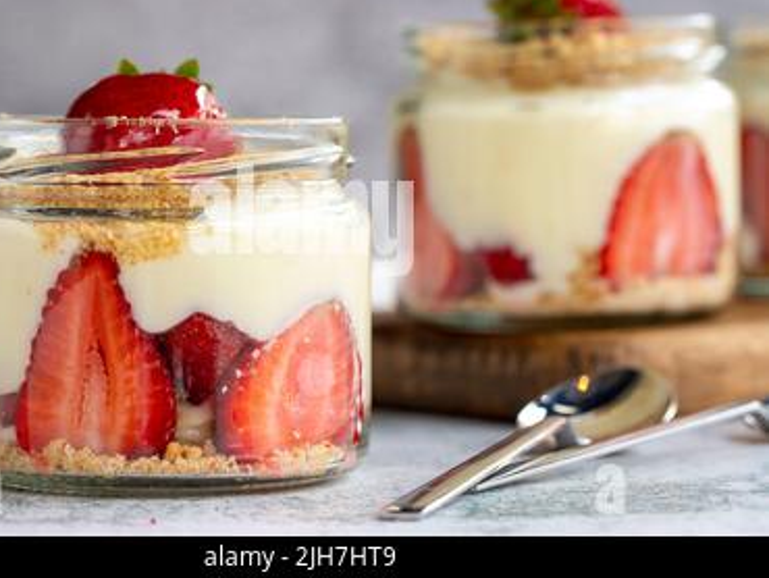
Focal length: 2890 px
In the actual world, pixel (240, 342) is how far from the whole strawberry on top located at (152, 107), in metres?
Roughly 0.049 metres.
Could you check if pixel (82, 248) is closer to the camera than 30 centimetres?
Nope.
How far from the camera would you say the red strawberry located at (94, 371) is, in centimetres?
Roughly 54.7 centimetres.
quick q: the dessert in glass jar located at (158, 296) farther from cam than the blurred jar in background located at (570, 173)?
Nope.
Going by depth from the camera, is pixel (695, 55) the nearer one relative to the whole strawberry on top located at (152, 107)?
Nope.
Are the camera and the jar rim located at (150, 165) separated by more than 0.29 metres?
Yep.
